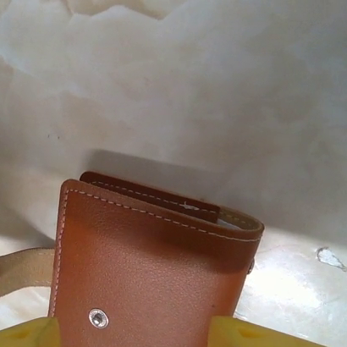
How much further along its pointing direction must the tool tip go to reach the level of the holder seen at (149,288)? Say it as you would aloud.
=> Three centimetres.
